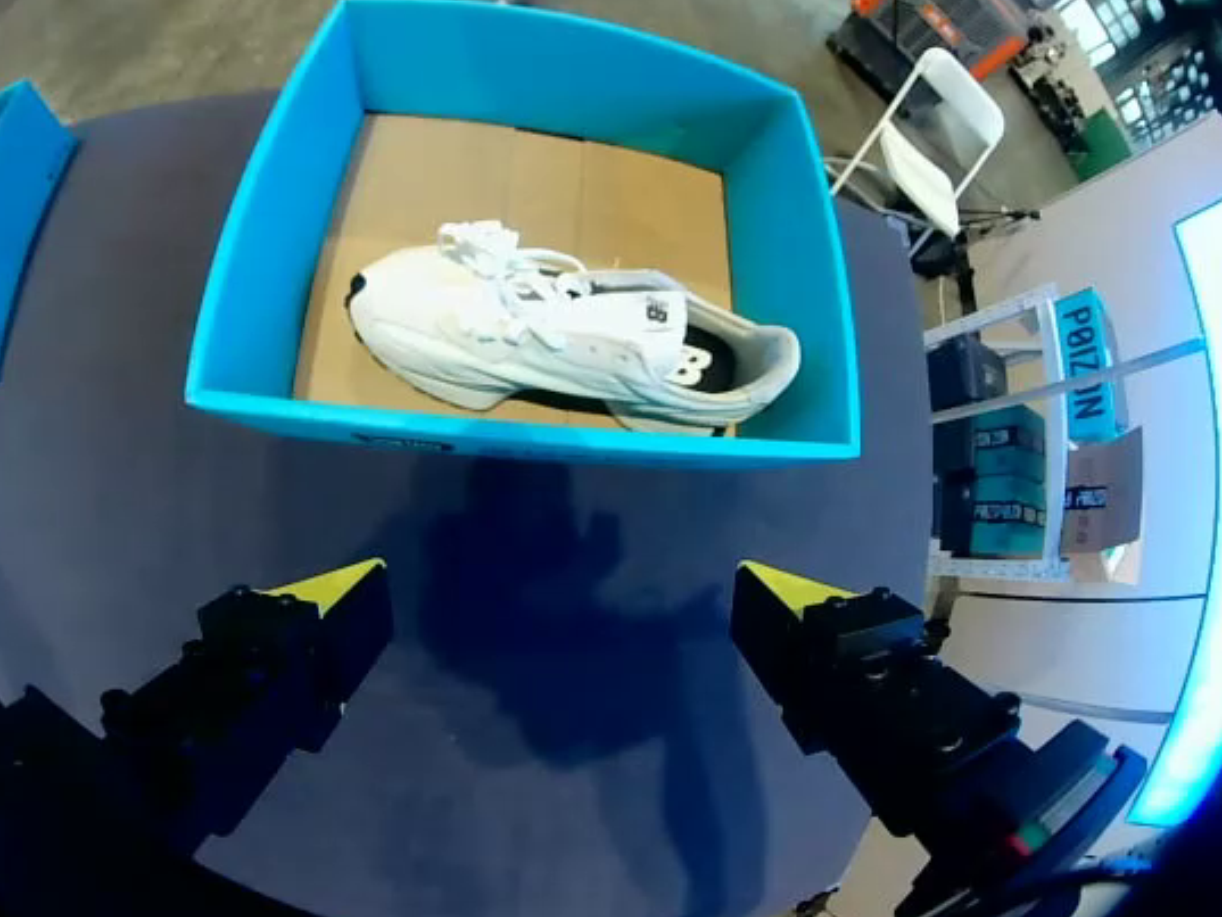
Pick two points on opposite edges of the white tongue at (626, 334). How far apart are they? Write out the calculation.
Actual size: about 5.4 cm
Opposite edges: (583, 334), (683, 334)
Size in the image = 683 - 583 = 100 px
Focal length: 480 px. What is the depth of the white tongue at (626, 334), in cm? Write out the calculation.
Distance from the camera = focal length * actual size / size in the image = 480 * 5.4 / 100 = 25.9 cm
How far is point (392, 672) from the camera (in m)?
0.295
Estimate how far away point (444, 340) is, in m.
0.277
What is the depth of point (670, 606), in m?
0.352
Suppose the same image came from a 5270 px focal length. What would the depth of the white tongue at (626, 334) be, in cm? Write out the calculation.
Distance from the camera = focal length * actual size / size in the image = 5270 * 5.4 / 100 = 284.6 cm
